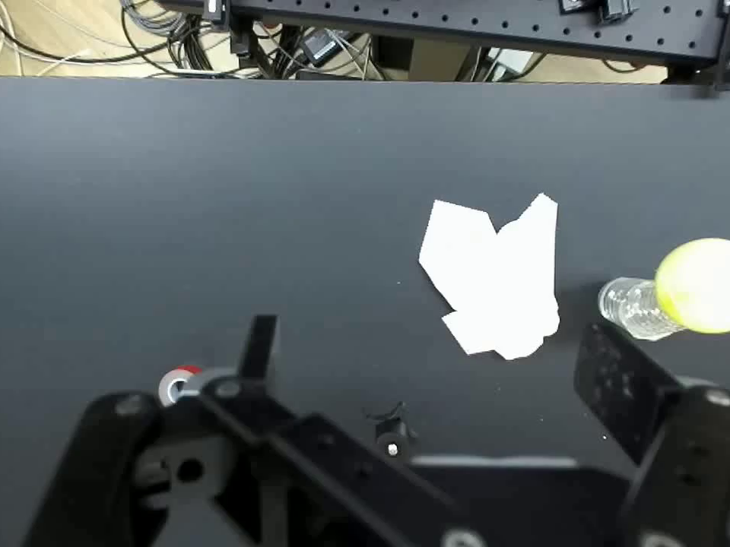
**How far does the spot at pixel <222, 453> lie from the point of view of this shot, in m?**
0.110 m

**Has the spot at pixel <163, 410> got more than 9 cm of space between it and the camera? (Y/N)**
Y

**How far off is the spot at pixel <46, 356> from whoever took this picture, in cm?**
63.9 cm

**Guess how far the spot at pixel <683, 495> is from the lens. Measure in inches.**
3.3 in

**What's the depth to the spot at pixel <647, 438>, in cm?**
13.2 cm

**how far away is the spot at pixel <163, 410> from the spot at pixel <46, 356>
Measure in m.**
0.628 m

